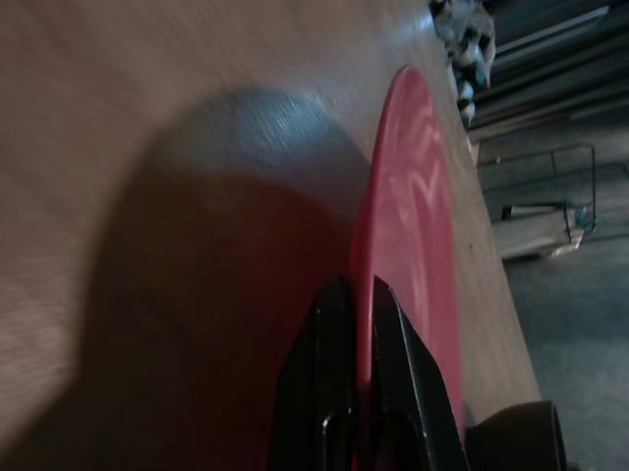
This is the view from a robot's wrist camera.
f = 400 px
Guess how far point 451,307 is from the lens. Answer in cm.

About 23 centimetres

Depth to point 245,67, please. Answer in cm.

About 14 centimetres

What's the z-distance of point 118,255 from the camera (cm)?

About 9 centimetres

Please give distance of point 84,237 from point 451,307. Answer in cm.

About 20 centimetres

